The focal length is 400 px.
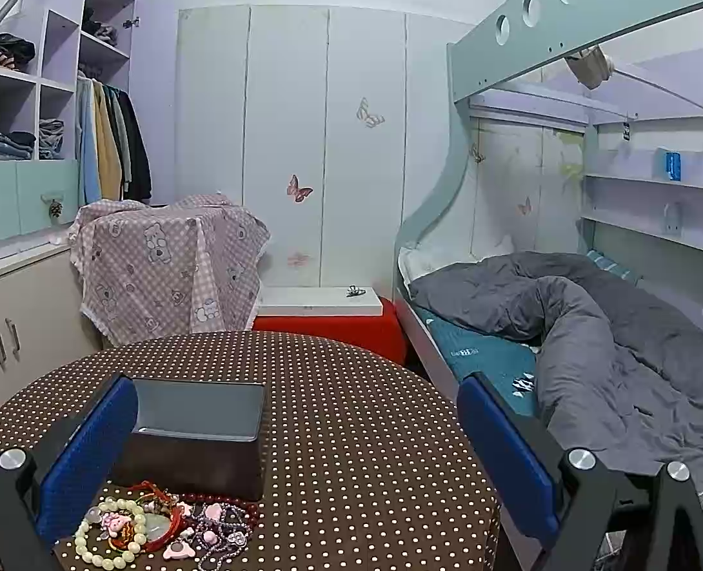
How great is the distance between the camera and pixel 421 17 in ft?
5.50

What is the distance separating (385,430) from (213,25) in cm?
198.3

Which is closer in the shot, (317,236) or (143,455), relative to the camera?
(143,455)

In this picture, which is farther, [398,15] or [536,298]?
[398,15]

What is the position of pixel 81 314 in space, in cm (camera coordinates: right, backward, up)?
(-91.8, -114.3, -11.3)

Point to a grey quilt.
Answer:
(621,347)

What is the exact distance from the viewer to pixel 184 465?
0.28m

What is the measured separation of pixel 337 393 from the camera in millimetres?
483

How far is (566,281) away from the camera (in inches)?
42.48

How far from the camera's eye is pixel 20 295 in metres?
0.81

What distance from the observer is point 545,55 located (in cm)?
94.8

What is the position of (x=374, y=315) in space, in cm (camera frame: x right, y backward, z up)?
(10.0, -172.8, -12.9)

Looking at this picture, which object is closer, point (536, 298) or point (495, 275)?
point (536, 298)

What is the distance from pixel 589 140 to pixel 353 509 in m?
2.31

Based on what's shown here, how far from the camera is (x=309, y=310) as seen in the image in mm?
1717

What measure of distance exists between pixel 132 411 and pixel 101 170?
1543 millimetres

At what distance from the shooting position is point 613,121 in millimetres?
1672

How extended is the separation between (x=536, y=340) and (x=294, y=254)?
1.20m
